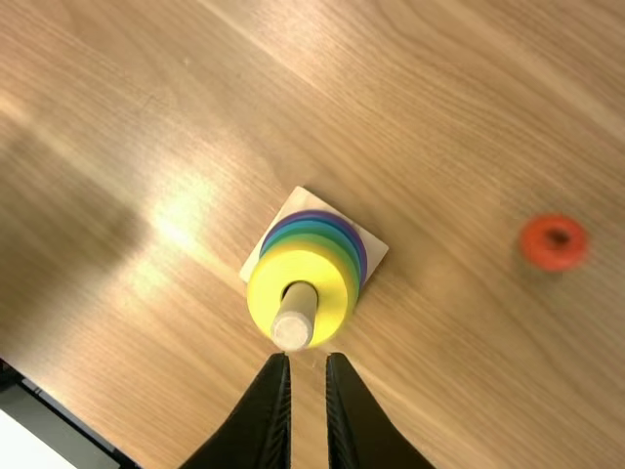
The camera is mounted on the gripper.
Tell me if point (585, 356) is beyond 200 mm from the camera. yes
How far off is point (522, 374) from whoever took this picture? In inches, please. 12.0 in
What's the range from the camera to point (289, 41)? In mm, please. 295 mm
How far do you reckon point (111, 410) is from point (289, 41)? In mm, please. 340 mm
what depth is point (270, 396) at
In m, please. 0.070 m
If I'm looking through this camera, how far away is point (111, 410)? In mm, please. 322 mm
